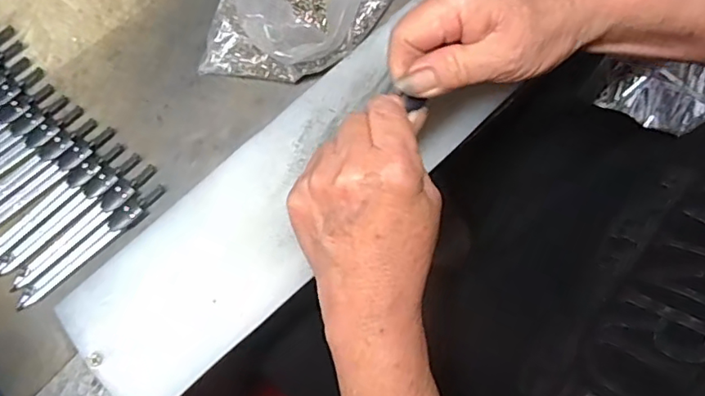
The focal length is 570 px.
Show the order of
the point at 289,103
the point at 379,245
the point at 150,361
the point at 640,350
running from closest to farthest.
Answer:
1. the point at 640,350
2. the point at 379,245
3. the point at 150,361
4. the point at 289,103

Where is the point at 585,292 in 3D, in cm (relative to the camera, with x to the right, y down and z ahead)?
(10.7, 4.3, 27.4)

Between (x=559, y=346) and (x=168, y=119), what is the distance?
272 mm

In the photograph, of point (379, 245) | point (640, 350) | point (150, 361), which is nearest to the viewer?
point (640, 350)

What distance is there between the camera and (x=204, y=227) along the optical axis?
1.182 feet

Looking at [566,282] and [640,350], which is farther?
[566,282]

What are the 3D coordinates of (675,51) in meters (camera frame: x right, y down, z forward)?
(0.179, -0.082, 0.324)

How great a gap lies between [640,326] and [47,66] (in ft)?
1.26

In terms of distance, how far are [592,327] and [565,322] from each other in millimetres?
16

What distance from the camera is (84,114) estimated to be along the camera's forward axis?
0.37 metres

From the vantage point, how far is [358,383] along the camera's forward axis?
278 millimetres

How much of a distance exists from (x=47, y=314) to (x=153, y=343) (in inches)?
2.88

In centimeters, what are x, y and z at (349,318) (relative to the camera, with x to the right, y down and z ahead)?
(-0.2, 5.8, 27.9)

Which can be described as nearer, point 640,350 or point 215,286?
point 640,350

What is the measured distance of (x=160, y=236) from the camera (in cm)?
35.8

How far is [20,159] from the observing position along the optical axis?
36.0 cm

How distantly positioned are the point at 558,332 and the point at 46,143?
0.33 metres

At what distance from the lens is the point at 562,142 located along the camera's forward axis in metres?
0.47

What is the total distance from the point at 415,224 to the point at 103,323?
0.21 metres

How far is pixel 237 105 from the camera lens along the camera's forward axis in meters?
0.38

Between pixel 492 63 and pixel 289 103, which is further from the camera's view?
pixel 289 103

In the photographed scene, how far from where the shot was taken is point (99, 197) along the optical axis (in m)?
0.36

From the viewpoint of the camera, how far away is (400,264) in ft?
0.89
